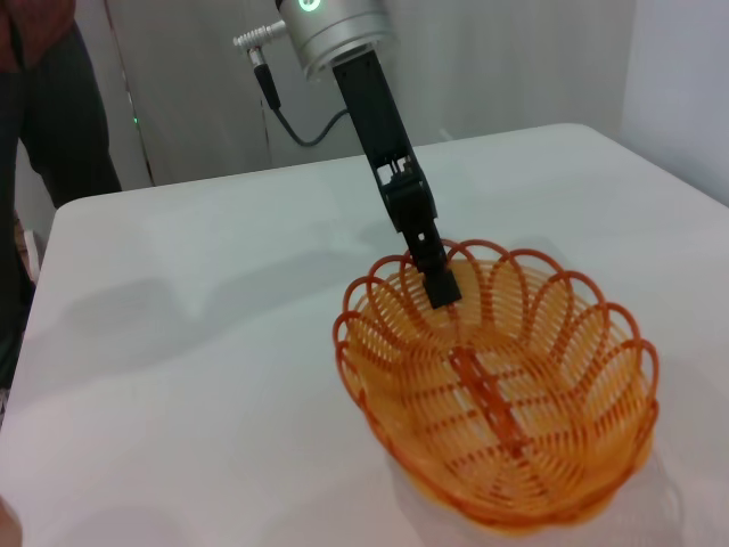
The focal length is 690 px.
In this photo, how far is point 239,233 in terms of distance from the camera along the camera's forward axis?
557mm

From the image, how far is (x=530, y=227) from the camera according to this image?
558mm

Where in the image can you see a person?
(41, 91)

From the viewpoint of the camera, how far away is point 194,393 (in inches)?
15.76

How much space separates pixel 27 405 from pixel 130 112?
107.8 centimetres

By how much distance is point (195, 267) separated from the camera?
1.691 ft

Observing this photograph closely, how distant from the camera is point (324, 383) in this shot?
0.41 m

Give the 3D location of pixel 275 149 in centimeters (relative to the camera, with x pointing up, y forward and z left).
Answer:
(26.3, 144.6, 20.3)

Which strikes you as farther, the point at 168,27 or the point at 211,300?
the point at 168,27

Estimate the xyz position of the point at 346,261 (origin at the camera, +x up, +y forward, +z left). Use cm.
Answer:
(1.0, 51.8, 1.9)

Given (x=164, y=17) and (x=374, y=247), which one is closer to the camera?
(x=374, y=247)

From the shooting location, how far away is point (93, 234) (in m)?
0.56

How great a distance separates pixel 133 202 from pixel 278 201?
0.13 m

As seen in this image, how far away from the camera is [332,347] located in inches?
17.07

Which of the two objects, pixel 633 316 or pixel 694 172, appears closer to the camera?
pixel 633 316

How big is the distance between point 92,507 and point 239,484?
0.229 feet

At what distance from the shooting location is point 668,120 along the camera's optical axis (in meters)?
0.70

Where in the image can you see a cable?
(302,143)

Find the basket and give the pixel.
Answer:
[502,399]

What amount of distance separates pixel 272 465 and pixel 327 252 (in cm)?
21.1
